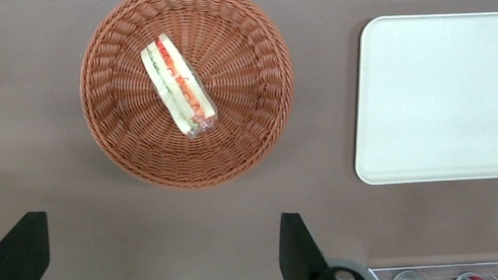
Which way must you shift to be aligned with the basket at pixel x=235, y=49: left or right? right
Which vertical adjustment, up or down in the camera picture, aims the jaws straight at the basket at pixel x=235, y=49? up
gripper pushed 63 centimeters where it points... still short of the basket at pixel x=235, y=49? no
